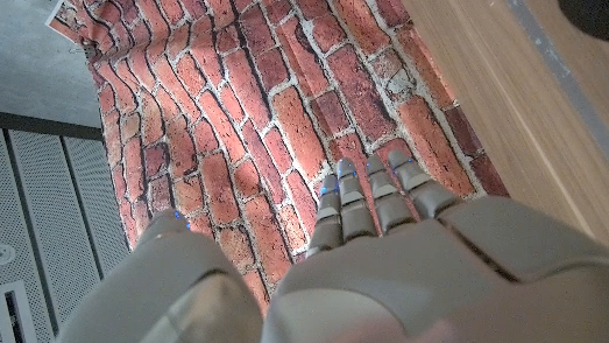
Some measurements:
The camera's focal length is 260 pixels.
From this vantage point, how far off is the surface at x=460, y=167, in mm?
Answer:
441 mm.
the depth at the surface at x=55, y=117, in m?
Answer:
1.328 m.
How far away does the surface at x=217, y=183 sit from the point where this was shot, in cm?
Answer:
63.1 cm.
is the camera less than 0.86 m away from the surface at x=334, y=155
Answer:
Yes.
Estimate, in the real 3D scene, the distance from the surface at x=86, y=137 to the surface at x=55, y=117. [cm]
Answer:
14.2 cm.
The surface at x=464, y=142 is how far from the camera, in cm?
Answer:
45.2 cm.
